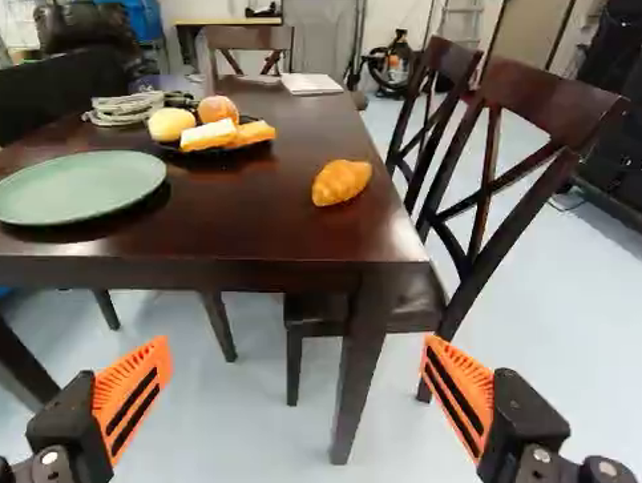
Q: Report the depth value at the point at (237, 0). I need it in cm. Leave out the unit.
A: 357.0
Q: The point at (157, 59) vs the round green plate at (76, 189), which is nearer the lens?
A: round green plate at (76, 189)
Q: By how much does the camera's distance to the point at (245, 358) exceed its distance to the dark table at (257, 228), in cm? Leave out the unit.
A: 65.0
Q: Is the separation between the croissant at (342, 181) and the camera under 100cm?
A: yes
